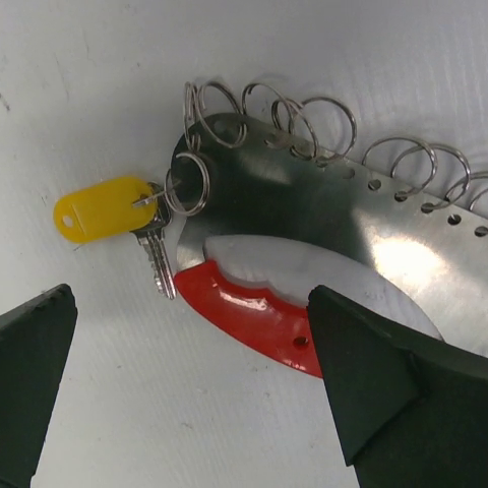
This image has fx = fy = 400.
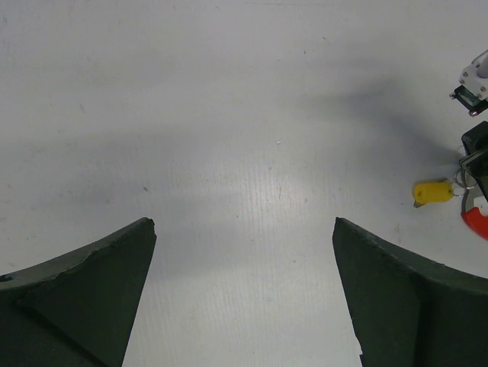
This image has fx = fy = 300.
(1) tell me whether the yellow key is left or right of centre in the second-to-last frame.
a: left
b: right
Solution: a
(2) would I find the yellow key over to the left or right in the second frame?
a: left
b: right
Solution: b
